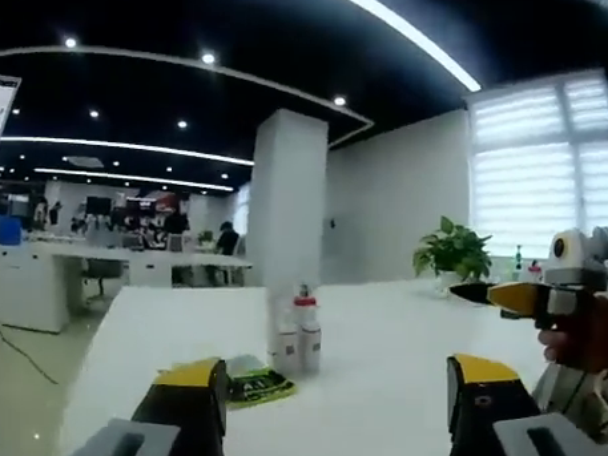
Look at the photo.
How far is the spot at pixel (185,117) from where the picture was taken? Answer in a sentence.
The depth of the spot at pixel (185,117) is 360.4 centimetres.
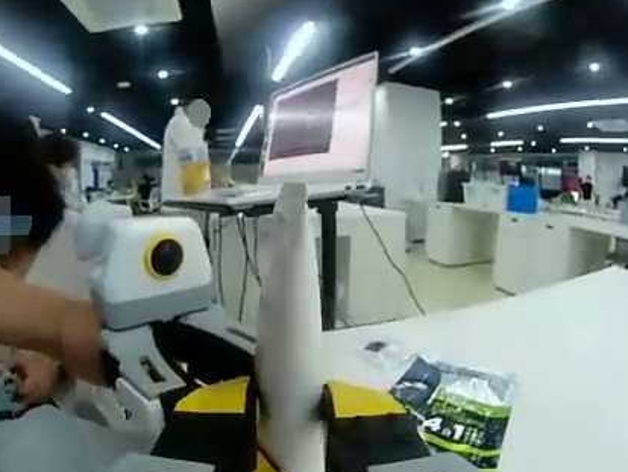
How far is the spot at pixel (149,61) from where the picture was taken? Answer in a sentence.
The depth of the spot at pixel (149,61) is 337.3 centimetres.
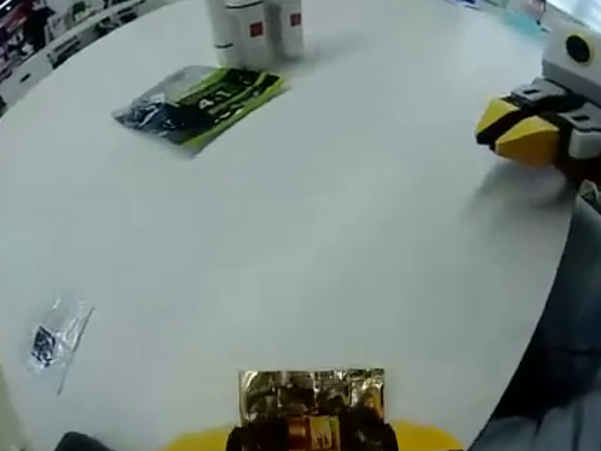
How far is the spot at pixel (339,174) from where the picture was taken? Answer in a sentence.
The depth of the spot at pixel (339,174) is 18.9 centimetres.
